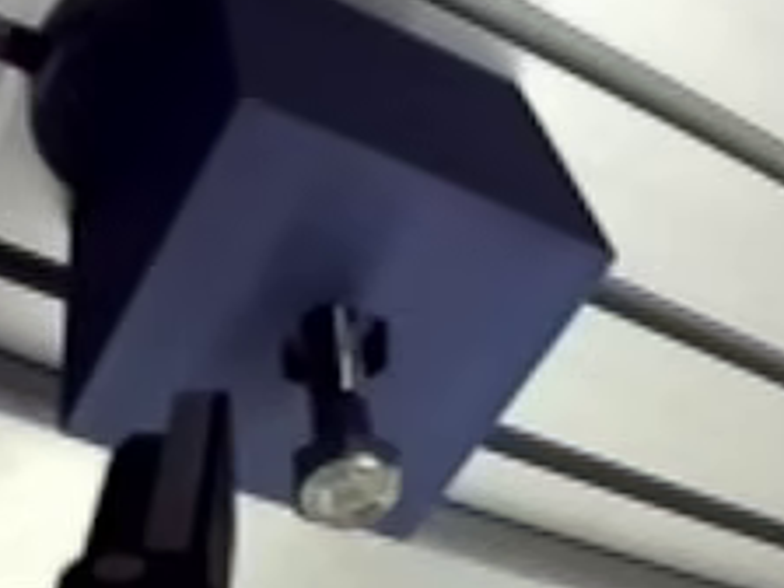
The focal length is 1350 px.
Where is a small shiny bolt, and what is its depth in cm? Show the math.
Position in the image: (344, 495)
Edge pixels: (299, 488), (400, 488)
Span in pixels = 400 − 299 = 101 px
Real span ≈ 1.6 cm
Depth = focal length × real span ÷ span in pixels = 1350 × 1.6 ÷ 101 = 21.4 cm
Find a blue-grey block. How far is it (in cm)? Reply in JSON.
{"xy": [306, 166], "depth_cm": 21.6}
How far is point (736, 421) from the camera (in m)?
0.358
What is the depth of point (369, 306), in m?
0.232
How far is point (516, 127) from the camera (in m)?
0.264
